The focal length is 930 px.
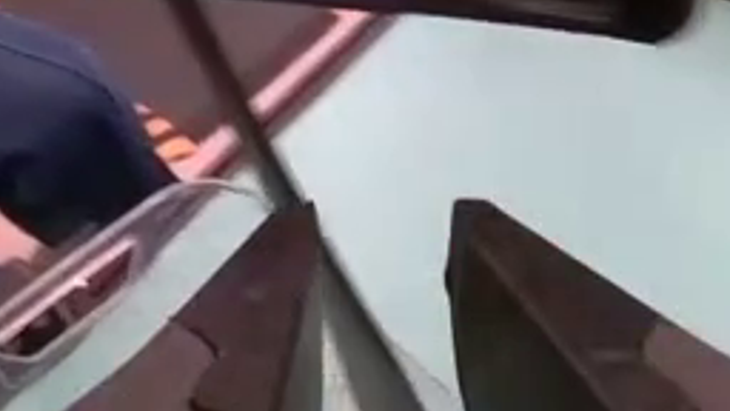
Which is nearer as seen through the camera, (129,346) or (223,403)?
(223,403)

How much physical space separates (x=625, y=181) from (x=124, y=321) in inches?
11.19

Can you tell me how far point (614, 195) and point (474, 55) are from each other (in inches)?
5.30

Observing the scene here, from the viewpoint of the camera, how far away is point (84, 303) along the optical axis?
1.476 feet

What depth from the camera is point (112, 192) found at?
0.798 meters

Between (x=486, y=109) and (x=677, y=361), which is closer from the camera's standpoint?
(x=677, y=361)

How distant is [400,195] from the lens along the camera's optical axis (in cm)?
53.7

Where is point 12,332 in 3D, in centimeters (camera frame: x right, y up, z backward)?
(-16.1, -5.8, -41.9)

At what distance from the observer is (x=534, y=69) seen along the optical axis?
1.926 feet

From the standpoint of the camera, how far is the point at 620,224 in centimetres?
51.2

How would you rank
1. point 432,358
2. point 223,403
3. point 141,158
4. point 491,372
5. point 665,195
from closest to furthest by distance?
point 223,403 < point 491,372 < point 432,358 < point 665,195 < point 141,158

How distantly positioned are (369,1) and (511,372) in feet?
0.181

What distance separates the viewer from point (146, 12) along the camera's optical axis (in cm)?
186.2

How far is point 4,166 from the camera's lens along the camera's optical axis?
0.751 m

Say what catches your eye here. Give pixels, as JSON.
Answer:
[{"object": "dark fork", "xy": [235, 141]}]

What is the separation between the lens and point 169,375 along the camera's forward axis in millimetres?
69

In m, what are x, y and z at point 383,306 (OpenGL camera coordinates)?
(0.008, -0.051, -0.492)

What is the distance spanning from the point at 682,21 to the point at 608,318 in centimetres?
7.4
